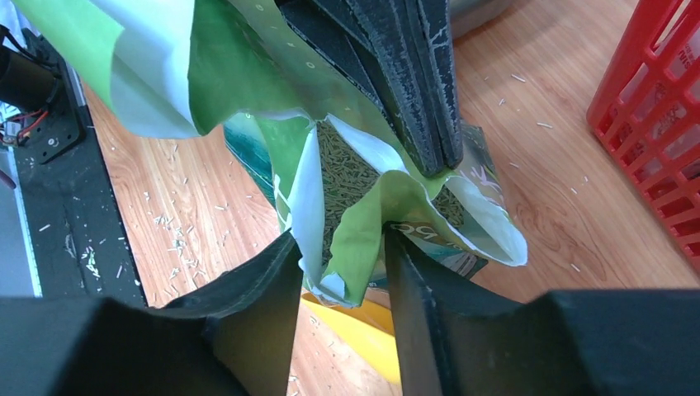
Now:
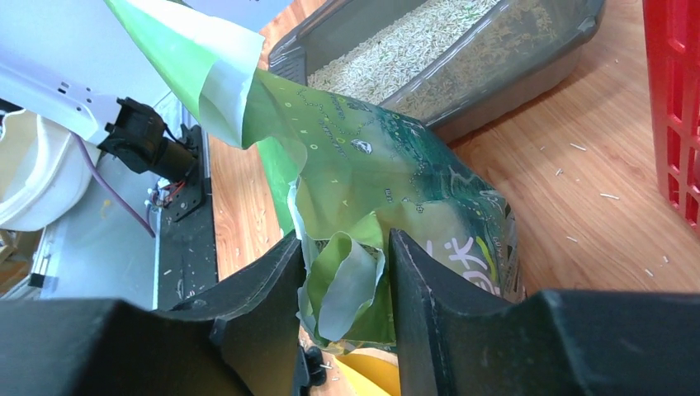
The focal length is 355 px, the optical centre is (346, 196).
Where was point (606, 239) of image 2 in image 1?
[541, 164]
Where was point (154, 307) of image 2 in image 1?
[34, 272]
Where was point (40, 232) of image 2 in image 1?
out of view
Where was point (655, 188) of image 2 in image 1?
[579, 118]
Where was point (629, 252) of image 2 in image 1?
[559, 174]
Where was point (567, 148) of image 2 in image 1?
[508, 78]
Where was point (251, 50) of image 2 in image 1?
out of view
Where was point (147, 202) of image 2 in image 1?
out of view
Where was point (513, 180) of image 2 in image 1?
[460, 109]
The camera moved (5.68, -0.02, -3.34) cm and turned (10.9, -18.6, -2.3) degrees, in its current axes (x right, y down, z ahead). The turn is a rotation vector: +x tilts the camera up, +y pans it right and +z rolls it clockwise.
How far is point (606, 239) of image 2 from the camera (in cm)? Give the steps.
Match in image 1: (541, 164)
Lens distortion: small
With the camera's turn undone = (541, 164) rotated by (-10.9, 18.6, 2.3) degrees = (733, 246)
Parallax in x = 733 - 606 = 127 px
Pixels from centre = 733 - 346 = 387 px
Depth = (focal length * move right - pixels from centre * move ahead) / parallax = (355 * 5.68 - 387 * (-3.34)) / 127 = (2016.4 - (-1292.58)) / 127 = 3308.98 / 127 = 26.1 cm
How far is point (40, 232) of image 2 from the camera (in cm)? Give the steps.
Match in image 1: out of view, so can't triangulate
Depth ~ 88.5 cm
